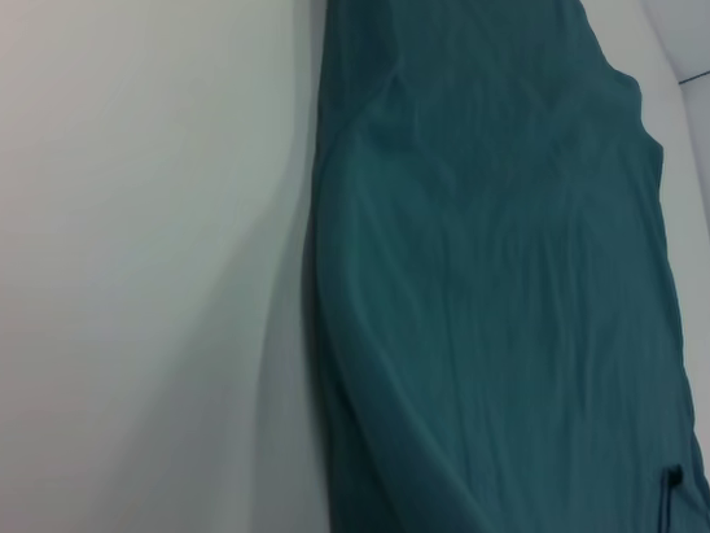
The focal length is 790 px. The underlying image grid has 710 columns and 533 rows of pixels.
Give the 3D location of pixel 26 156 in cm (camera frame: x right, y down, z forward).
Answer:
(-7.0, -2.3, 16.7)

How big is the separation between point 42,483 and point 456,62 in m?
0.315

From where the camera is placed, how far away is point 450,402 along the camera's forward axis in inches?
11.60

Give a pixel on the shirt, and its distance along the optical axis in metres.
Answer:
[478, 278], 0.351 metres

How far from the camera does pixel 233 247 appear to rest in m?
0.218

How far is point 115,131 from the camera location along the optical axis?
0.192 m

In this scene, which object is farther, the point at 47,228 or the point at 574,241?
the point at 574,241

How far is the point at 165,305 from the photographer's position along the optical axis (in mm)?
189

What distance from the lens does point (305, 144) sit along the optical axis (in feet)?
0.868

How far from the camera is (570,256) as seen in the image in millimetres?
484

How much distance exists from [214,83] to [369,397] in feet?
0.337

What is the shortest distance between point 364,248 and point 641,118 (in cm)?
59.0

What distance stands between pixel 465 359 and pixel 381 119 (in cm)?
10.2

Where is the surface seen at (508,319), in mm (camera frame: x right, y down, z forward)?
(71, 25, 371)

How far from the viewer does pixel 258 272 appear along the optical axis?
0.735 ft

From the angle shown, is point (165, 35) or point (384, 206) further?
point (384, 206)

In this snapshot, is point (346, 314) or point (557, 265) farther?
point (557, 265)

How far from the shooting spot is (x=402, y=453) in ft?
0.756
